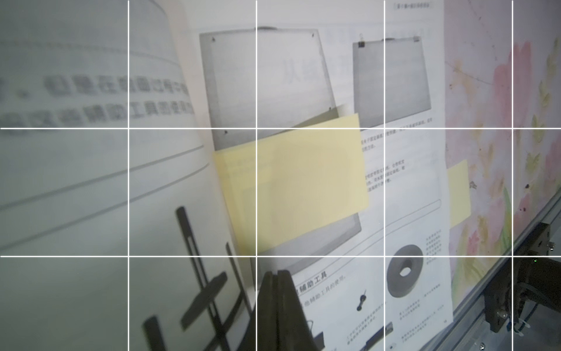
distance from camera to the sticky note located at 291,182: 10.9 cm
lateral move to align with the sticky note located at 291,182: 0.8 cm right
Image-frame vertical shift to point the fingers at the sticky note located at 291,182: up
